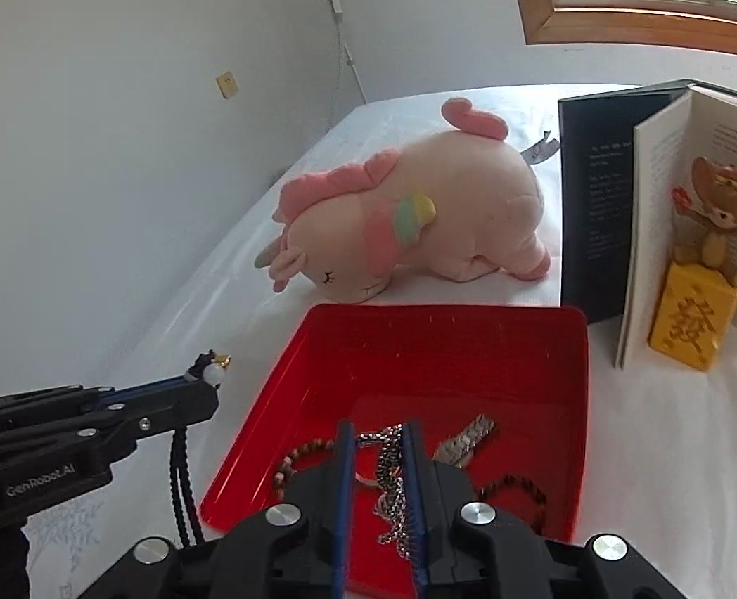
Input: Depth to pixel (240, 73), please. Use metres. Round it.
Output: 1.40
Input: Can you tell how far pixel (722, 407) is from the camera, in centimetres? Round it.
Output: 26
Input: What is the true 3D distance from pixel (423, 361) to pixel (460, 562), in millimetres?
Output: 336
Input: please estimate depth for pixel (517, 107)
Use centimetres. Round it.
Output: 82
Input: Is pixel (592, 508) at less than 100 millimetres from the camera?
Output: No.
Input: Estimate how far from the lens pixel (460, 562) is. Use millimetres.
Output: 68
